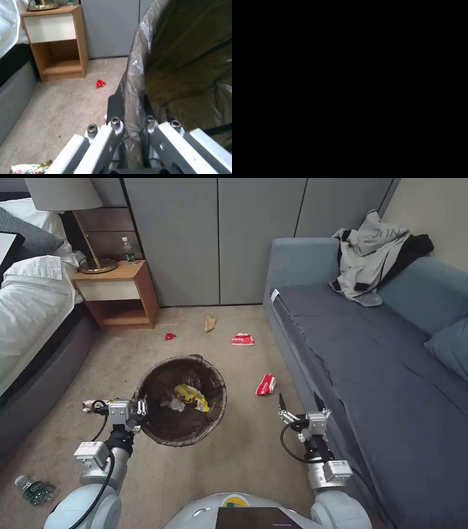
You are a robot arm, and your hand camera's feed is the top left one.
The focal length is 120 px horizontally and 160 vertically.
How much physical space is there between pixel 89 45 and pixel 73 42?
7.01 inches

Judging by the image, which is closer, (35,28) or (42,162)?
(42,162)

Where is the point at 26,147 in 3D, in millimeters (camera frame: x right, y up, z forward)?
(-486, -251, 646)

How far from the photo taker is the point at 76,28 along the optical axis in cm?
95.1

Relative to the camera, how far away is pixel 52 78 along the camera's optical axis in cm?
113.3

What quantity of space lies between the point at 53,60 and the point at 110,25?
0.67 m

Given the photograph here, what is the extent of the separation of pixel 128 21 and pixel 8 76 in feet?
3.53

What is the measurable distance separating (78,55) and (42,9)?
1.578 feet

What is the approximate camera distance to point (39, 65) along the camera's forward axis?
1074mm

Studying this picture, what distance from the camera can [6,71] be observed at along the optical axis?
0.75m

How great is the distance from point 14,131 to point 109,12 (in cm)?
107.6

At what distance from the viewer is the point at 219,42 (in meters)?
0.19

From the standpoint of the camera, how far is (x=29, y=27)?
92.0 cm

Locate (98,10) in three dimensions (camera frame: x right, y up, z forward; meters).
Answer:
(-0.170, 0.573, 1.213)

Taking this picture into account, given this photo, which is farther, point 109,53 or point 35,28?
point 109,53

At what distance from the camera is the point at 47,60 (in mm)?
1212

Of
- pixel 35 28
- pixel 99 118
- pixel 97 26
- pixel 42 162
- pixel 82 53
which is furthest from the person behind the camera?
pixel 97 26

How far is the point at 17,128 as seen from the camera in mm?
742

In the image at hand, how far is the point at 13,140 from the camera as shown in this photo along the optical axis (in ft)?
2.25

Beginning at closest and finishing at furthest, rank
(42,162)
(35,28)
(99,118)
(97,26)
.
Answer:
(42,162), (99,118), (35,28), (97,26)

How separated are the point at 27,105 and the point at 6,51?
325 millimetres

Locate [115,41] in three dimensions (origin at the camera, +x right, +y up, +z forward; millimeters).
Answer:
(1, 380, 1349)

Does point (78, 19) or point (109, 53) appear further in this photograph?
point (109, 53)
